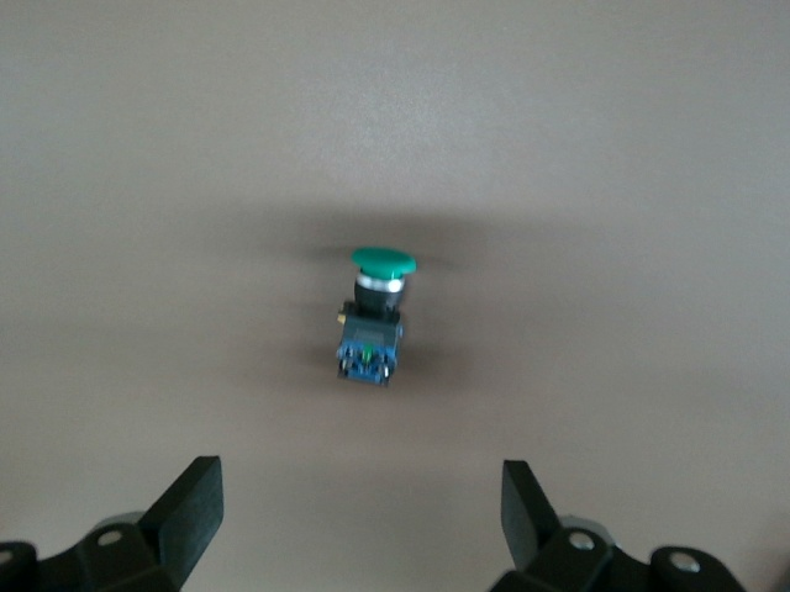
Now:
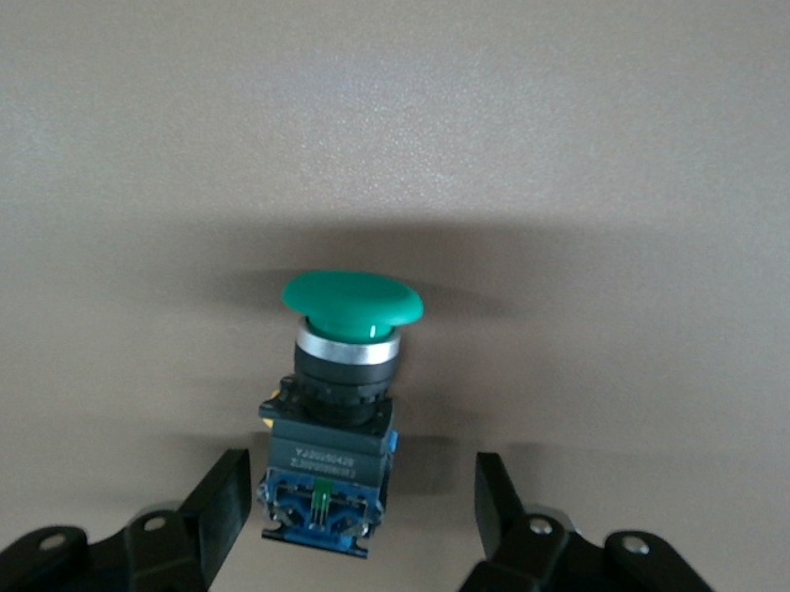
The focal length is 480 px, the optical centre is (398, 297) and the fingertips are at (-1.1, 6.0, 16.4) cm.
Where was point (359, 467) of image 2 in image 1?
[385, 339]
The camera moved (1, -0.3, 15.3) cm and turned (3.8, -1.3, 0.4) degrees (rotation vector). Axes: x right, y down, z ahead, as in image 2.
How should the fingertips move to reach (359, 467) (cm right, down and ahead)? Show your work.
Match in image 1: (385, 339)
Lens distortion: small
Without the rotation = (385, 339) rotated by (-3.8, 1.3, -0.4) degrees = (396, 371)
Disparity in y = 371 - 467 = -96 px
Pixels from centre = 371 - 297 = 74 px
Depth = (focal length * move down - pixels from centre * move ahead) / disparity = (480 * (-0.3) - 74 * 15.3) / (-96) = (-144 - 1132.2) / (-96) = -1276.2 / (-96) = 13.3 cm
Right of the camera = (x - centre x) * depth / focal length = (359 - 398) * 13.3 / 480 = -1.1 cm
Down from the camera = (y - centre y) * depth / focal length = (467 - 297) * 13.3 / 480 = 4.7 cm
From the fingertips = (right, down, depth) - fingertips = (-1.1, 4.7, 13.3) - (-1.1, 6.0, 16.4) = (0.0, -1.3, -3.1) cm
Would closing now pinch that exact spot? maybe
